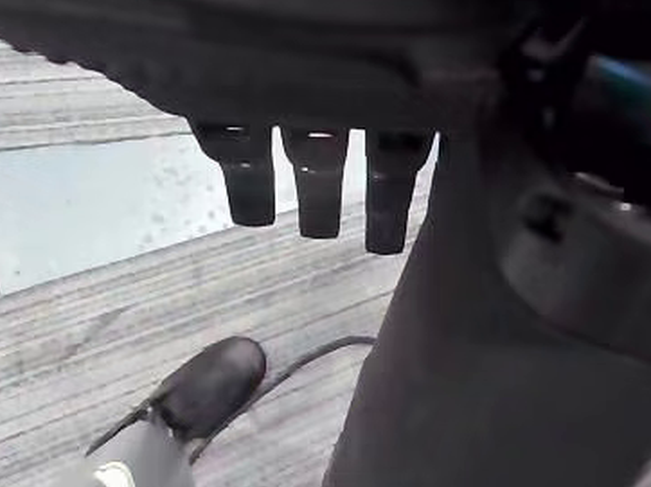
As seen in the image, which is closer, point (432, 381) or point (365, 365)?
point (432, 381)

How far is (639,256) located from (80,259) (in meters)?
0.654

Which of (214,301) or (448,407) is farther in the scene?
(214,301)

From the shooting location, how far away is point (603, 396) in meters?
0.056

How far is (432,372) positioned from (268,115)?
0.123 ft

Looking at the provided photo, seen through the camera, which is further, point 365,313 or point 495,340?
point 365,313

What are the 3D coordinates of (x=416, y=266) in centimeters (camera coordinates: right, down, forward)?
(1.2, 0.3, 7.2)

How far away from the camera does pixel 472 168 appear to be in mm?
58

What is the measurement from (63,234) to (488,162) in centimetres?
65.3

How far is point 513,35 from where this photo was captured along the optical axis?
46 millimetres

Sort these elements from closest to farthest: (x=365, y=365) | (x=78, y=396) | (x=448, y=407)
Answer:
(x=448, y=407) < (x=365, y=365) < (x=78, y=396)

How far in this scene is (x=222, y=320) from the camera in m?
0.635

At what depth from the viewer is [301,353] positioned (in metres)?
0.637

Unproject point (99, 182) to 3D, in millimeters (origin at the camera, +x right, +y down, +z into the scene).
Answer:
(-253, -67, 659)

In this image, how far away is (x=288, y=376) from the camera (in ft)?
2.057

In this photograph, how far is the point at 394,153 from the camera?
112 millimetres

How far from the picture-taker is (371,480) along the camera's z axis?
0.087 meters

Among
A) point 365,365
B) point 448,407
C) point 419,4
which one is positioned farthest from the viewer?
point 365,365

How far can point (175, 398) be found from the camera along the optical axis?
58.6 centimetres

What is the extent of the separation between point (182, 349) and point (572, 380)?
0.601m

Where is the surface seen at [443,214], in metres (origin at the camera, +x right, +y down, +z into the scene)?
(0.014, -0.003, 0.064)

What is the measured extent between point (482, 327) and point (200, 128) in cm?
7.3
